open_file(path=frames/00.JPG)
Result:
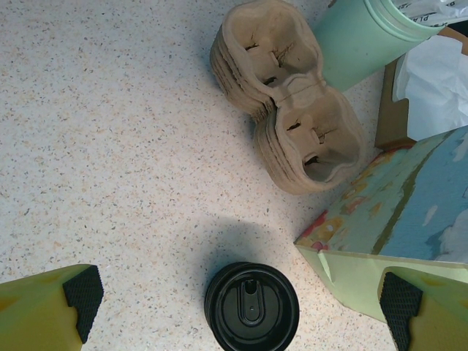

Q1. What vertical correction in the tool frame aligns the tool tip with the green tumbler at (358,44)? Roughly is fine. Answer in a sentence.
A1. To bring the jaws onto the green tumbler at (358,44) vertically in the wrist view, the gripper should travel 60 mm up.

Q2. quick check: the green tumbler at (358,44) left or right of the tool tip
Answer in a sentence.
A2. To grasp the green tumbler at (358,44), the jaws have to slide right.

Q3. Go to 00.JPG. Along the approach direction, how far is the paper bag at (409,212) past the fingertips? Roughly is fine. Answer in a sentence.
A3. The axial distance from the jaws to the paper bag at (409,212) is 141 mm.

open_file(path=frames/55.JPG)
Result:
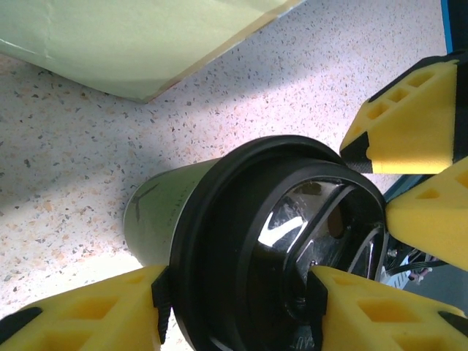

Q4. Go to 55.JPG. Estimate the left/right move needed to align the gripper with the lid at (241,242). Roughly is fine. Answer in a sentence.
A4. Centering the tool tip on the lid at (241,242) calls for a sideways translation of 1 mm right.

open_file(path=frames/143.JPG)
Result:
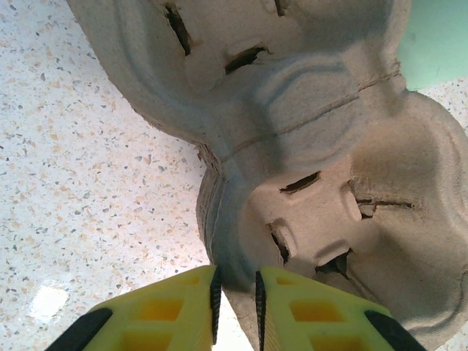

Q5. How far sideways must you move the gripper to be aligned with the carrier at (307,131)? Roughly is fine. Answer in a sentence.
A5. Lining my fingers up with the carrier at (307,131) takes a sideways move of 22 mm right.

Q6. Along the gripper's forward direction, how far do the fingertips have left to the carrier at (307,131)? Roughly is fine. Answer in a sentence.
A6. Along the gripper's pointing direction, the carrier at (307,131) lies ahead of the fingertips by 21 mm.

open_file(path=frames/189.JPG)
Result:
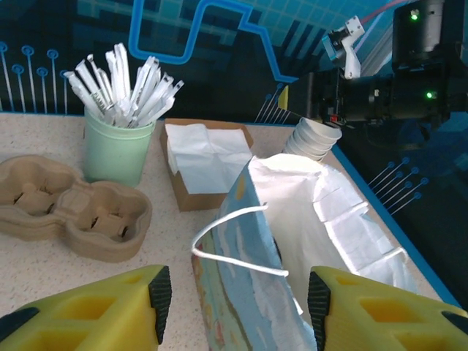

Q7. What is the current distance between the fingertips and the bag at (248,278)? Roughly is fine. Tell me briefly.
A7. Distance from the fingertips to the bag at (248,278): 208 mm.

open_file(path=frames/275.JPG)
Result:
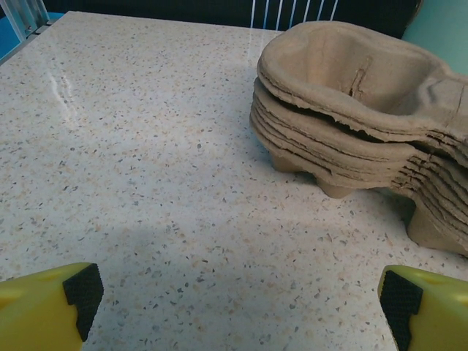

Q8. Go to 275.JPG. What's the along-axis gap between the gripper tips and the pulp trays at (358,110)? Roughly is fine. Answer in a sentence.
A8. Only counting the approach direction, the pulp trays at (358,110) are forward of the fingertip plane by 67 mm.

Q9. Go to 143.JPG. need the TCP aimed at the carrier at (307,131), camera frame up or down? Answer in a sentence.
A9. To face the carrier at (307,131) head-on, the arm should shift in its camera frame up.

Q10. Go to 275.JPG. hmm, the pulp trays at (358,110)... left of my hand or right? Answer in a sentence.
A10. Relative to the gripper, the pulp trays at (358,110) are on the right.

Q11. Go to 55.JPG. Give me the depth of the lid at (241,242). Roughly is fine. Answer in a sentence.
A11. The lid at (241,242) lies at roughly 80 mm from the camera.

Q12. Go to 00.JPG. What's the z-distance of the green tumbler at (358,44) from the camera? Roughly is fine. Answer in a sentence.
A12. Seen from the camera, the green tumbler at (358,44) lies at a depth of 324 mm.

